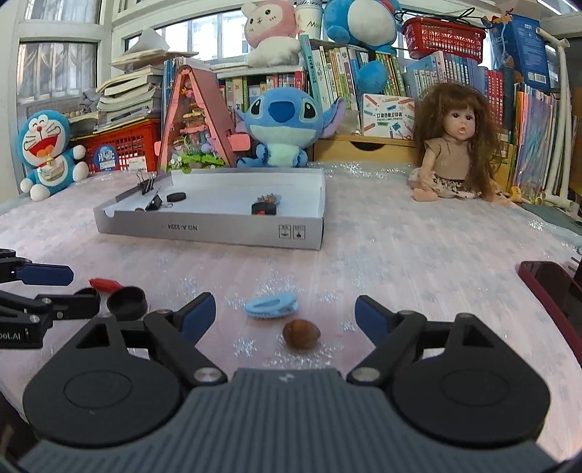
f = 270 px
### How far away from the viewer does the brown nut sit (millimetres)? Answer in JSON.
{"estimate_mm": 162}

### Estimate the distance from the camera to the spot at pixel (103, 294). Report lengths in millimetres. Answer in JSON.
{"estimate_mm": 199}

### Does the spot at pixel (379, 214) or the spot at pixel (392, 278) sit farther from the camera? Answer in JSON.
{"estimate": "spot at pixel (379, 214)"}

